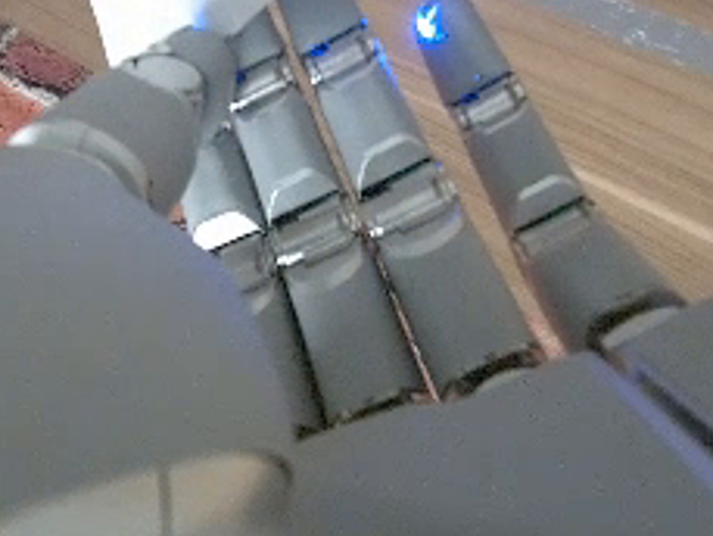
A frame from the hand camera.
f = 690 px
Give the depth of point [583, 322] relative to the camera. 11 centimeters or so.
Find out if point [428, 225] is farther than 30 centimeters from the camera no
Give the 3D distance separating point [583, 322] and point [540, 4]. Best guess: 22 centimeters.
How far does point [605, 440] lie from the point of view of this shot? Its depth is about 7 centimeters.
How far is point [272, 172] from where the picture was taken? It's roughly 13 centimeters from the lens.
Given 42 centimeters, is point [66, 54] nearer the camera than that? no
